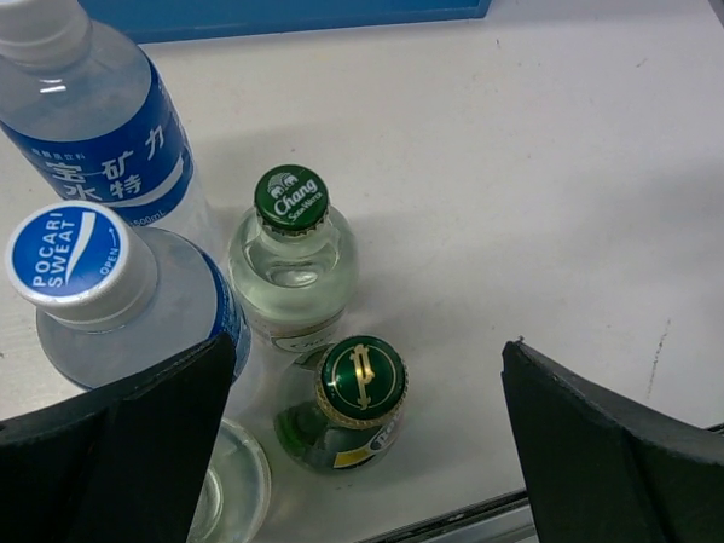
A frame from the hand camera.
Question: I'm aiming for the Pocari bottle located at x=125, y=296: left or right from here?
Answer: Left.

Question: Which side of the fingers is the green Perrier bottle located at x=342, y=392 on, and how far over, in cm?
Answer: 0.6 centimeters to the left.

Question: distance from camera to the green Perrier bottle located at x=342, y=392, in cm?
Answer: About 13.9 centimeters.

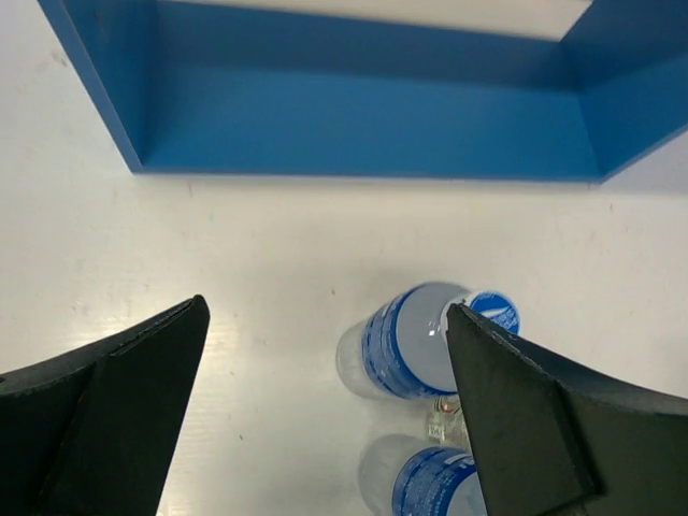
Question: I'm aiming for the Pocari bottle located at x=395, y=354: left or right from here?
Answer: Right.

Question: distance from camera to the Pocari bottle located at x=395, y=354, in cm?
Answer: About 21.7 centimeters.

